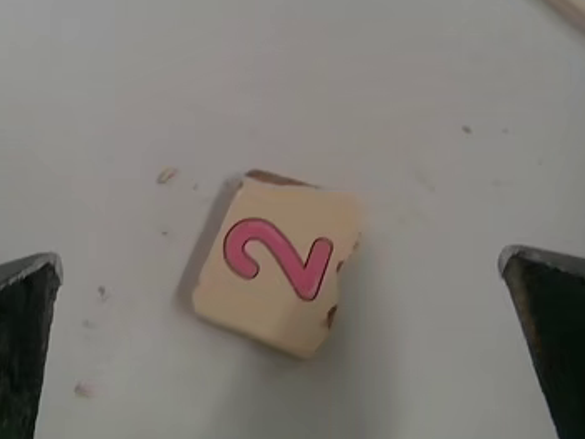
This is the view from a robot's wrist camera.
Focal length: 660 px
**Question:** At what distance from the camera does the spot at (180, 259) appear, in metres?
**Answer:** 0.135 m

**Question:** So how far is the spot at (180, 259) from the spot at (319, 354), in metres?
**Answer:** 0.034 m

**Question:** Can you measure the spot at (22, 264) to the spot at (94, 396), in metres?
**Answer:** 0.040 m

